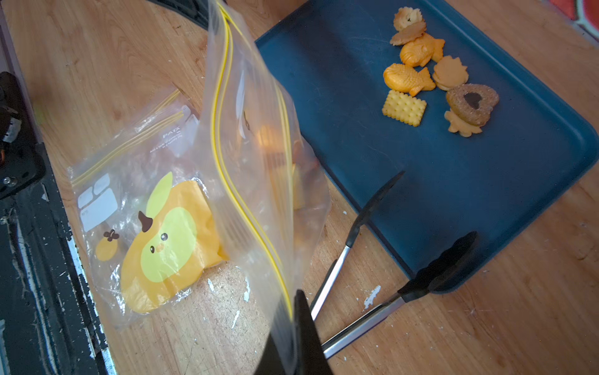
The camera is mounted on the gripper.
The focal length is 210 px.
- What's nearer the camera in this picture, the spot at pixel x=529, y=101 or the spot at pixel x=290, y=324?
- the spot at pixel x=290, y=324
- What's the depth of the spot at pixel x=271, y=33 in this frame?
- 12.2 inches
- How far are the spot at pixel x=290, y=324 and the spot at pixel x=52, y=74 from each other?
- 20.5 inches
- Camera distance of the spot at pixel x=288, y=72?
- 11.8 inches
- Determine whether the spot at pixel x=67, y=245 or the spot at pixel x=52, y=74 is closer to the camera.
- the spot at pixel x=67, y=245
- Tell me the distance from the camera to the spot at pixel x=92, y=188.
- 10.8 inches
